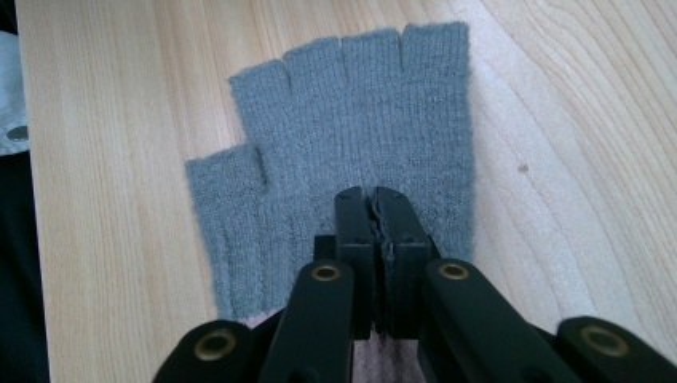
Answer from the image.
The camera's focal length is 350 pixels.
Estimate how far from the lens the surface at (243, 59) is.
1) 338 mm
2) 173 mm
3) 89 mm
2
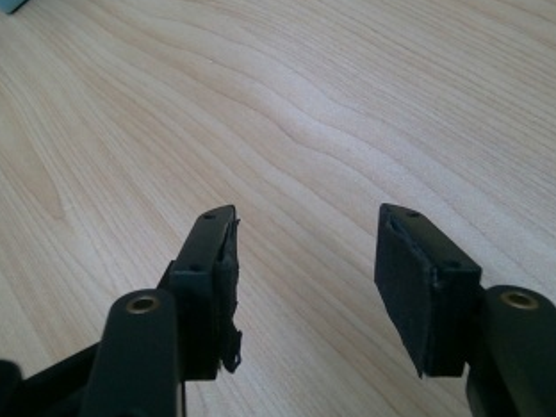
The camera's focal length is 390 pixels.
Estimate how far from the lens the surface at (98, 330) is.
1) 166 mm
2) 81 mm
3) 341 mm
1
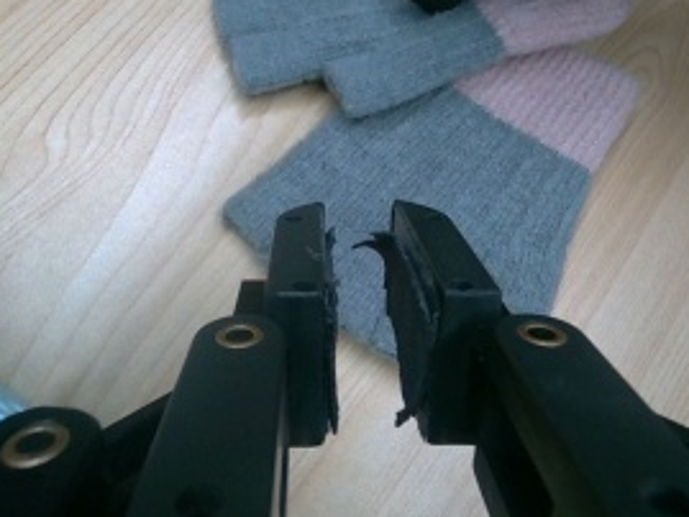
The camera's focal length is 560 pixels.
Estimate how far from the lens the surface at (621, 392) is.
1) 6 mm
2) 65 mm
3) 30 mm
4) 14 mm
2
